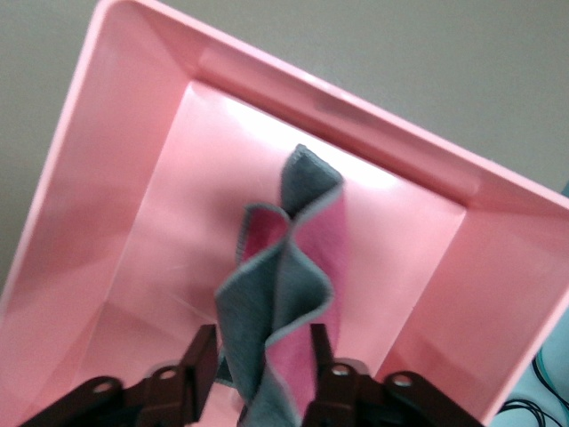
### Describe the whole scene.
A glossy pink bin sits at an angle on a plain grey surface, with a crumpled cloth that is grey on one side and pink on the other inside it. Two black gripper fingers reach in from the bottom edge on either side of the cloth. Some dark cables lie on a light blue area at the lower right.

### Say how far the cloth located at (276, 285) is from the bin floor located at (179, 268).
9.2 cm.

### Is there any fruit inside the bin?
No, there is no fruit.

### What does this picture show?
A black gripper is at a folded grey and pink cloth inside a pink plastic bin.

